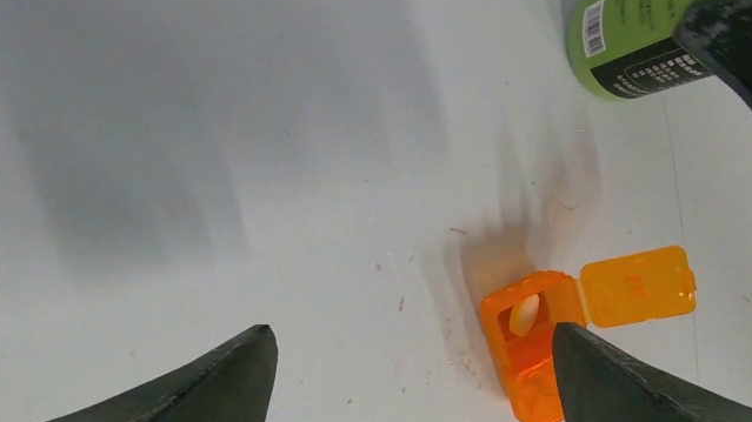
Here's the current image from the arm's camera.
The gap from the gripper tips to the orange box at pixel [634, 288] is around 9.9 cm.
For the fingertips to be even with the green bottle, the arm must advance 10.3 cm.
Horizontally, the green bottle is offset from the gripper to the right.
